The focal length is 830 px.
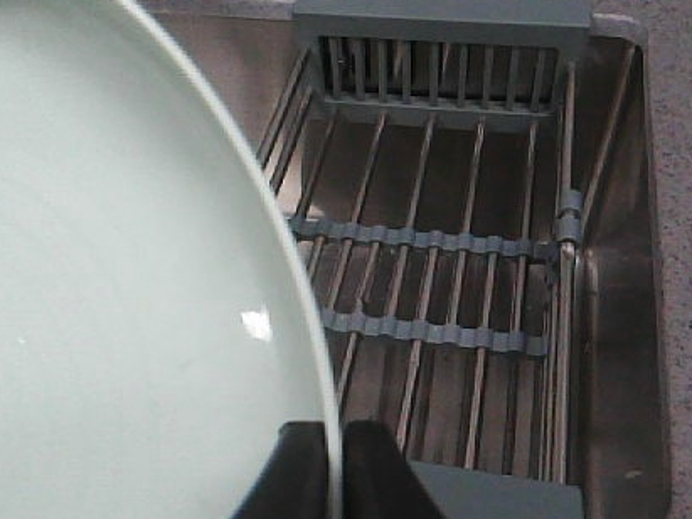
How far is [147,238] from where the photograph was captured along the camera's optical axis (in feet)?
0.52

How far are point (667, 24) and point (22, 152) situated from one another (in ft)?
1.52

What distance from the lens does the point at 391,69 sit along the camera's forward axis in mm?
582

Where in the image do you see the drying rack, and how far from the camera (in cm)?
[421, 238], 48.0 cm

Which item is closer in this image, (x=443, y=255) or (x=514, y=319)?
(x=514, y=319)

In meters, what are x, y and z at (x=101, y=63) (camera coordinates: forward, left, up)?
(0.159, 0.046, 0.037)

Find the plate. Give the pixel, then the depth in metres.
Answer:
(21, 332), 0.164 metres

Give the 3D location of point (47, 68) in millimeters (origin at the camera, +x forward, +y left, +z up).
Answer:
(164, 58, 37)

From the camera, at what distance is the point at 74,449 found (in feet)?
0.52

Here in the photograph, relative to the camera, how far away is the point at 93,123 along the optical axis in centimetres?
16.2

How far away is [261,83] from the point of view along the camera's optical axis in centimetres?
61.7

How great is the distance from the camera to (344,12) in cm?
55.7

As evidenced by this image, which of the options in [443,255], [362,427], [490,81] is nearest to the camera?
[362,427]

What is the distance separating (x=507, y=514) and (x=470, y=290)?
164mm

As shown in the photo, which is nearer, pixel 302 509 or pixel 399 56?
pixel 302 509

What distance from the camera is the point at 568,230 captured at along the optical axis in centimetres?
41.8

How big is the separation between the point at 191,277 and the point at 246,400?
0.03m

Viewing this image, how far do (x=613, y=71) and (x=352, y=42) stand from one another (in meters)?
0.17

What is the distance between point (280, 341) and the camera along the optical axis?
151 mm
